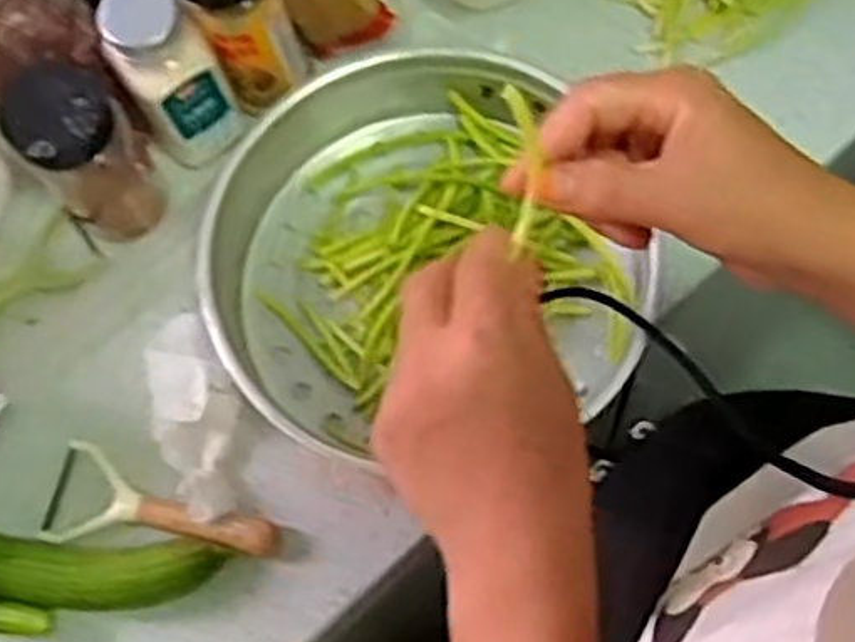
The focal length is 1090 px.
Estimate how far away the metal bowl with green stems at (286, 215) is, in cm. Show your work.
Opposite edges: (195, 260), (661, 260)
Physical size: about 27.8 cm
Apparent size = 661 - 195 = 466 px
Distance = focal length * physical size / apparent size = 1090 * 27.8 / 466 = 65.0 cm
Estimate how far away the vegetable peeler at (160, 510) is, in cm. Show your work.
Opposite edges: (44, 533), (280, 541)
Physical size: about 13.6 cm
Apparent size = sqrt((280 - 44)^2 + (541 - 533)^2) = 236 px
Distance = focal length * physical size / apparent size = 1090 * 13.6 / 236 = 62.8 cm
